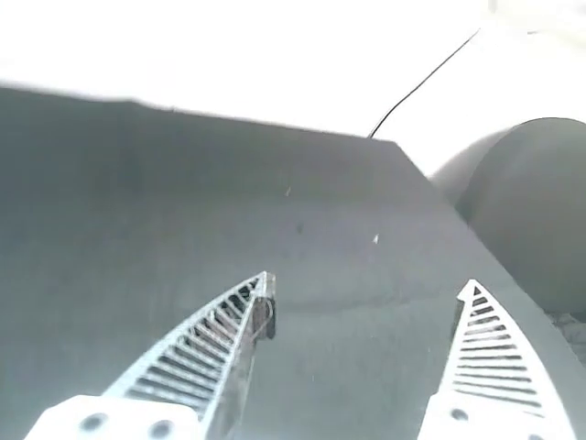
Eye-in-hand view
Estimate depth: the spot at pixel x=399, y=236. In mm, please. Approximately 482 millimeters.
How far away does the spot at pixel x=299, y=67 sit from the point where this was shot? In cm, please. Approximately 53.9 centimeters.
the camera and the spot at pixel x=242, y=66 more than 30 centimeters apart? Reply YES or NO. YES.
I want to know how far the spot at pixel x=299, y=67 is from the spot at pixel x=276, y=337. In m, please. Approximately 0.359 meters.
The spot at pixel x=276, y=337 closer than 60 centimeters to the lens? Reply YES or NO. YES.
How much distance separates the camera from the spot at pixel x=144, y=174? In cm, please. Approximately 40.7 centimeters.
